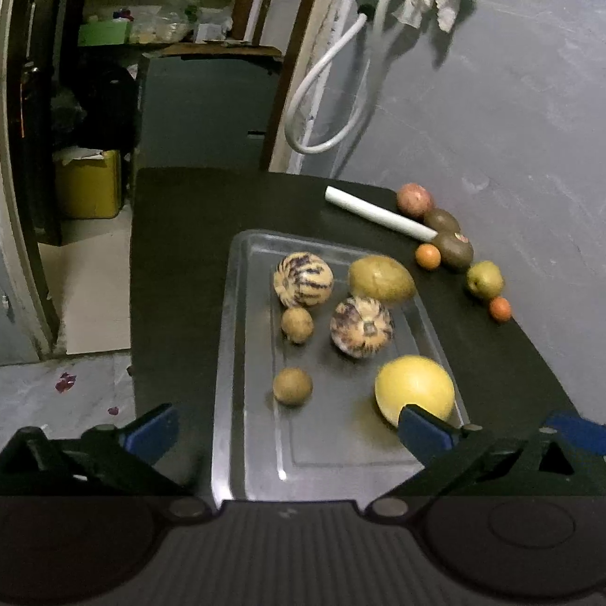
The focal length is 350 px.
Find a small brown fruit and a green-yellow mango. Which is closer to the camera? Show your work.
Small brown fruit: pixel (292, 385), depth ≈ 23.6 cm
Green-yellow mango: pixel (381, 278), depth ≈ 31.6 cm
Comparison: 23.6 < 31.6
Closer to the camera: small brown fruit
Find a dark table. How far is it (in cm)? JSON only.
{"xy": [174, 260], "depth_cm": 32.9}
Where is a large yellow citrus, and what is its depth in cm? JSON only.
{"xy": [415, 389], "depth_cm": 22.8}
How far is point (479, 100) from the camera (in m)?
0.413
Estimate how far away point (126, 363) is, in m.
1.066
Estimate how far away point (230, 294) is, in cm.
29.2
